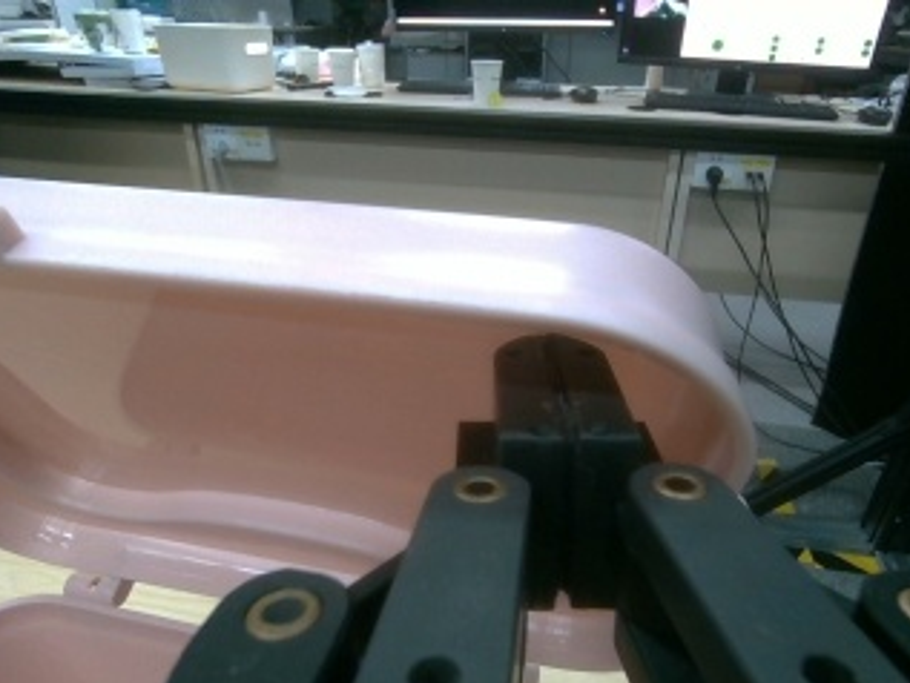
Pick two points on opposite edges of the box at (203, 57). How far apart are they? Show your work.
True size: about 25.3 cm
Edge pixels: (162, 57), (271, 57)
Size in pixels = 271 - 162 = 109 px
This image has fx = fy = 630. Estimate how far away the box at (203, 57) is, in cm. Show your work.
Depth = focal length * true size / size in pixels = 630 * 25.3 / 109 = 146.2 cm
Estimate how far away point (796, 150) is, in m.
0.92
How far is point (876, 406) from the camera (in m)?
1.24
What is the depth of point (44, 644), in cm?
21.7
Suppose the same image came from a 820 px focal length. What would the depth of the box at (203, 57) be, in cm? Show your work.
Depth = focal length * true size / size in pixels = 820 * 25.3 / 109 = 190.3 cm
